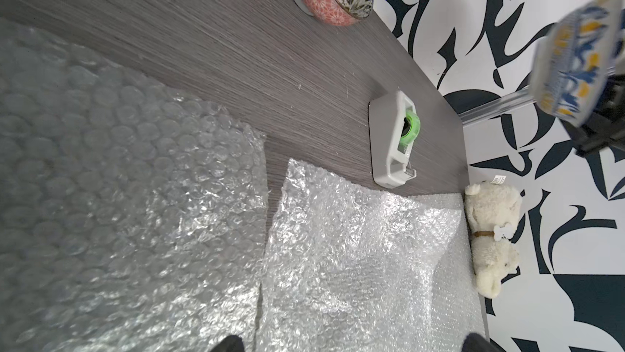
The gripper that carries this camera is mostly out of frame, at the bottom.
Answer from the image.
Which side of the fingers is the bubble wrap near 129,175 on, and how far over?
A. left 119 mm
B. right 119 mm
A
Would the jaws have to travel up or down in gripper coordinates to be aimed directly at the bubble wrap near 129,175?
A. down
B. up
B
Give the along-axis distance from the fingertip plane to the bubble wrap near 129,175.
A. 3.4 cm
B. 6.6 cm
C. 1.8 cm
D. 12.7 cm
B
